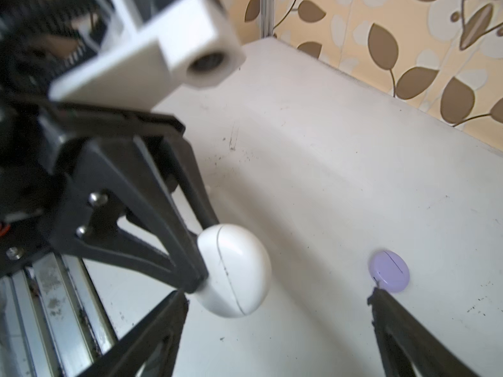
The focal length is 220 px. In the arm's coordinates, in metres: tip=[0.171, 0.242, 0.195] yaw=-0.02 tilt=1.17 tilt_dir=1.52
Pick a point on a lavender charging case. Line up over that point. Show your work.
Lavender charging case: at (389, 271)
Spot straight below the gripper: (262, 346)
Gap right in the picture: about 0.161 m
Gap up in the picture: about 0.072 m
Picture right, in the arm's axes = (cos(yaw), sin(yaw)) = (cos(-0.02), sin(-0.02)) = (1.000, -0.020)
Picture up, in the arm's axes = (-sin(yaw), cos(yaw)) = (0.020, 1.000)
Move = gap right * picture right + gap up * picture up = 0.161 * (1.000, -0.020) + 0.072 * (0.020, 1.000) = (0.162, 0.069) m
Target = tip + move = (0.171, 0.242) + (0.162, 0.069) = (0.333, 0.311) m
Length of the move = sqrt(0.162^2 + 0.069^2) = 0.176 m
Lined up before moving (within 0.02 m)? 0.176 >= 0.02, so no
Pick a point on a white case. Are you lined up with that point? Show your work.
White case: at (234, 271)
Spot straight below the gripper: (262, 346)
Gap right in the picture: about -0.020 m
Gap up in the picture: about 0.015 m
Picture right, in the arm's axes = (cos(yaw), sin(yaw)) = (cos(-0.02), sin(-0.02)) = (1.000, -0.020)
Picture up, in the arm's axes = (-sin(yaw), cos(yaw)) = (0.020, 1.000)
Move = gap right * picture right + gap up * picture up = -0.020 * (1.000, -0.020) + 0.015 * (0.020, 1.000) = (-0.020, 0.015) m
Target = tip + move = (0.171, 0.242) + (-0.020, 0.015) = (0.151, 0.257) m
Length of the move = sqrt((-0.020)^2 + 0.015^2) = 0.025 m
Lined up (within 0.02 m)? 0.025 >= 0.02, so no
